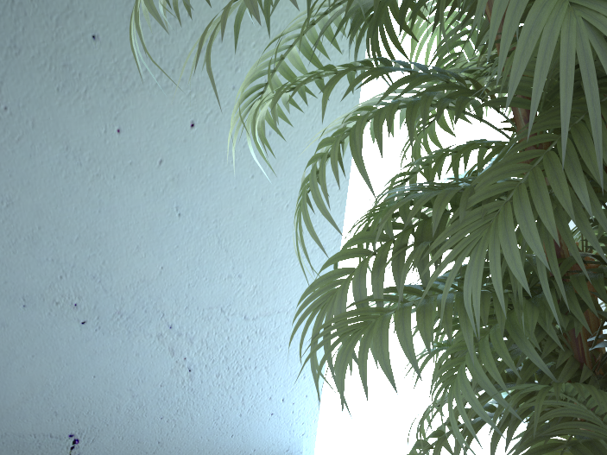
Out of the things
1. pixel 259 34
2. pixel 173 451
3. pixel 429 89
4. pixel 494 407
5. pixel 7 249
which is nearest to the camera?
pixel 429 89

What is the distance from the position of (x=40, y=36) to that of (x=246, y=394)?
135 cm

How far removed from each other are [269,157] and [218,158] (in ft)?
0.42

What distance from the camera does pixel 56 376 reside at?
2.09 metres

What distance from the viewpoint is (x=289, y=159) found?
1874 millimetres

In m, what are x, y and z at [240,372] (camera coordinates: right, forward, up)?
(-0.19, 2.35, -0.44)

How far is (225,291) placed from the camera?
6.87 ft

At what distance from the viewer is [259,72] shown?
43.4 inches

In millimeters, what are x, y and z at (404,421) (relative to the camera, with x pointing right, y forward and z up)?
(402, 3040, -773)

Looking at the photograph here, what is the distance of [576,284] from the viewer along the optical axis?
833 millimetres

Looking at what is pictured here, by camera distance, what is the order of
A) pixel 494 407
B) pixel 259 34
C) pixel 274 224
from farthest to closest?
pixel 274 224 → pixel 259 34 → pixel 494 407

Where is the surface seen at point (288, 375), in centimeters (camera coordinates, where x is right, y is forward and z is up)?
(-5, 244, -47)

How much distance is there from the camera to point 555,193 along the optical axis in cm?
71

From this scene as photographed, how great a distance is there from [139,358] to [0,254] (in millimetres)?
547

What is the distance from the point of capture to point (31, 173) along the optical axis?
166cm

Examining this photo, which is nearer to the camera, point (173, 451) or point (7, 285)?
point (7, 285)

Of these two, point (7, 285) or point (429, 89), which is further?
point (7, 285)

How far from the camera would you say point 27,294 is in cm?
187

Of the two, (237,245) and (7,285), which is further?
(237,245)

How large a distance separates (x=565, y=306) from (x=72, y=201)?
3.90 ft

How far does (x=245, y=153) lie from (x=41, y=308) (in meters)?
0.65

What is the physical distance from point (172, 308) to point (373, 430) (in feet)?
4.14

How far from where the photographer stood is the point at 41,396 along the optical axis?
6.95 ft
